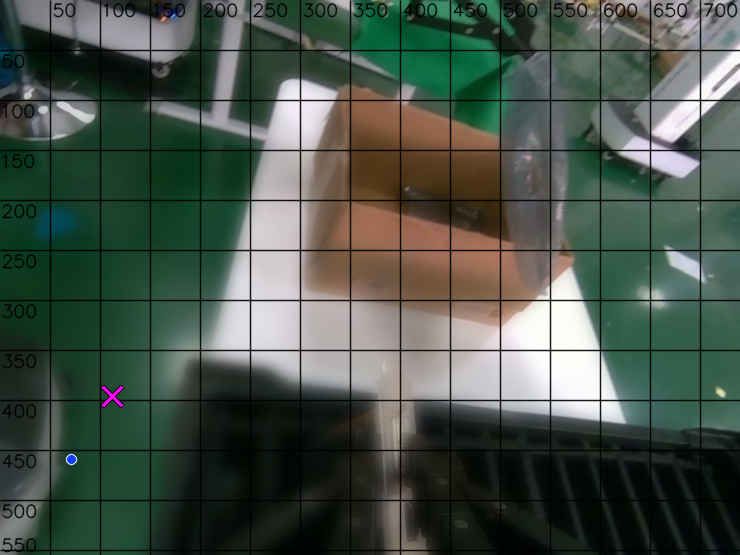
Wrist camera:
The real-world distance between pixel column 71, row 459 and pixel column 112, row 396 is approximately 6 inches.
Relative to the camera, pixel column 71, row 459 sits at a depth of 39 inches.
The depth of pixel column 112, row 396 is 43 inches.
